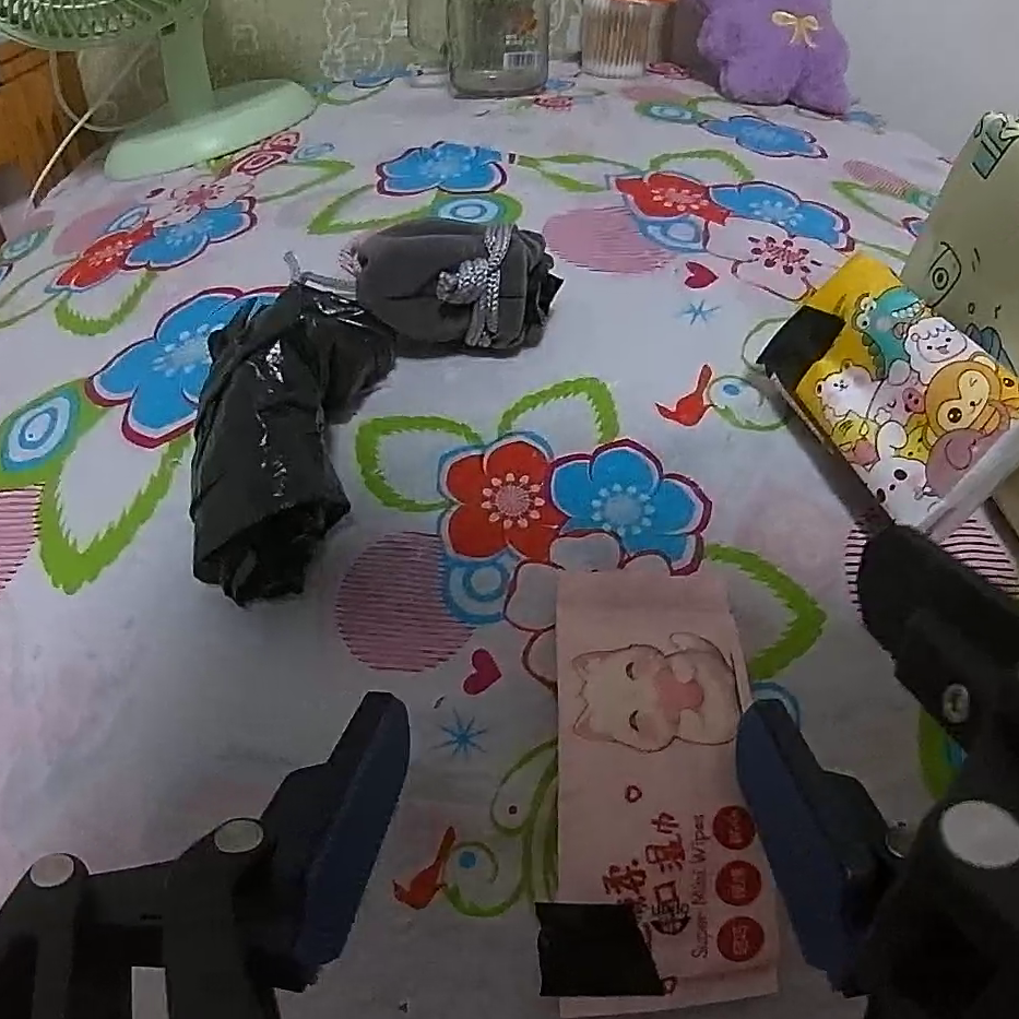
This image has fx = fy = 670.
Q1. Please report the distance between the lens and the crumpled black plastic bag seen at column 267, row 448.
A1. 14.2 centimeters

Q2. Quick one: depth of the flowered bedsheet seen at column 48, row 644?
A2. 13.6 centimeters

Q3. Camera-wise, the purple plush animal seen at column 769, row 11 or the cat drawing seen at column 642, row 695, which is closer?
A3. the cat drawing

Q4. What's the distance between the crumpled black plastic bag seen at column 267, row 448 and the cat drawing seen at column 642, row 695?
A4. 9.8 centimeters

